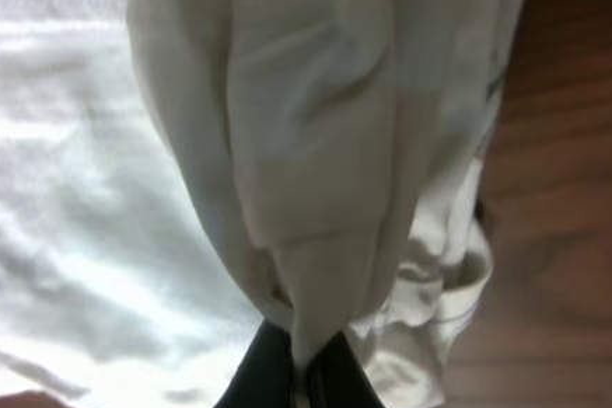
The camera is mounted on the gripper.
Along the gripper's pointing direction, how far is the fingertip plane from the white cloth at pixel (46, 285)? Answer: Roughly 1.5 inches.
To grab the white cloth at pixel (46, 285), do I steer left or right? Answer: Left, I think.
